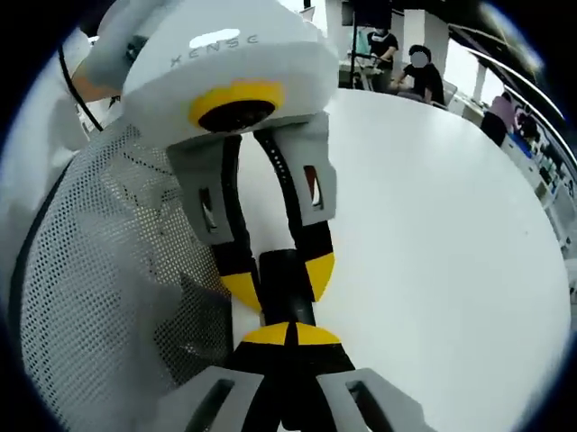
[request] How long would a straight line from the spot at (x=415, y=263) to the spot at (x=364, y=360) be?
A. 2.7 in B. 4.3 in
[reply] B
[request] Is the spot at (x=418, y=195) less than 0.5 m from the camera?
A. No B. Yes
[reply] B
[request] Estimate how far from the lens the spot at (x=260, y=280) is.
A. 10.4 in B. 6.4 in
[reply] B
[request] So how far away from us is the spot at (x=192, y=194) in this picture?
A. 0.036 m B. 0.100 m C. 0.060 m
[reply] B
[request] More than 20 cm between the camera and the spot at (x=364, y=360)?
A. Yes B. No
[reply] B
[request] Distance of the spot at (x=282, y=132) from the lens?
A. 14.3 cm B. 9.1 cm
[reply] B
